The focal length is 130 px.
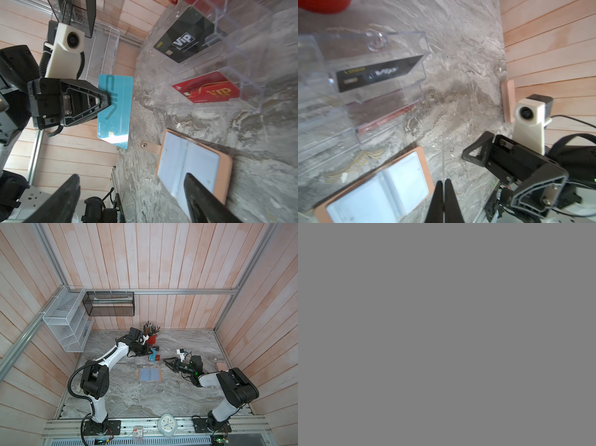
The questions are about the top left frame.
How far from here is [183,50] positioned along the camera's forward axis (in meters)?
0.19

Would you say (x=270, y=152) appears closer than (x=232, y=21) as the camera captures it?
Yes

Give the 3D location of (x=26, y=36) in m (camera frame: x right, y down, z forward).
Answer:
(-0.621, -0.359, 0.543)

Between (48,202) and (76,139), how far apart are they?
0.72 metres

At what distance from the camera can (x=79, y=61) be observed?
0.19 meters

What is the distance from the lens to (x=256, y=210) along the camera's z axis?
5.48 inches

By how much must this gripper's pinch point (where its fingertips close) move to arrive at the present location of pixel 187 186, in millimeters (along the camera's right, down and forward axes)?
(43, 3, 4)

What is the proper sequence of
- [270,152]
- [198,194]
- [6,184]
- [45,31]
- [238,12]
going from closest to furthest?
1. [198,194]
2. [270,152]
3. [238,12]
4. [6,184]
5. [45,31]

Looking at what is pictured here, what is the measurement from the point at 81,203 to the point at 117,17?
2.504 ft

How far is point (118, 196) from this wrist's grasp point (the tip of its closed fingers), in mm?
537

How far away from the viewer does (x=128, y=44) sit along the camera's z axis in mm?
741

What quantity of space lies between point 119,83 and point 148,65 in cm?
40.5

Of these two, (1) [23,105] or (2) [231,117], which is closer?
(2) [231,117]

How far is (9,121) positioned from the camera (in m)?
0.18

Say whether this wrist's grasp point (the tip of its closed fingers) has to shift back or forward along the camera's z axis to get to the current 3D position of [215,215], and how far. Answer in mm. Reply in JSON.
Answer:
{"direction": "back", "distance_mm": 23}

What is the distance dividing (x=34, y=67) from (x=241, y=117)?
1.044ft

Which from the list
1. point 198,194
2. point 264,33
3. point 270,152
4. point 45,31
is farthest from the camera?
point 45,31

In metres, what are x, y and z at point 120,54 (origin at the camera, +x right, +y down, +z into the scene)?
(-0.177, -0.325, 0.729)

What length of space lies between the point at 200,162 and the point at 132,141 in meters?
0.35

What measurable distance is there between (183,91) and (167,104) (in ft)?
0.36

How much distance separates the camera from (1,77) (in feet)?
0.53

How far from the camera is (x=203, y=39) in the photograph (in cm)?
16.2

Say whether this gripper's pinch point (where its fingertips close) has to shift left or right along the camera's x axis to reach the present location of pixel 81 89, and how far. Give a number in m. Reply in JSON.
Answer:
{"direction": "left", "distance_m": 0.077}

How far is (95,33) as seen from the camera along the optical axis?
59.0 cm

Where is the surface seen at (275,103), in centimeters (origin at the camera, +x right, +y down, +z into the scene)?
(12.3, -0.8, 14.3)

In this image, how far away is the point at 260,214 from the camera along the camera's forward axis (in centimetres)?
13.6
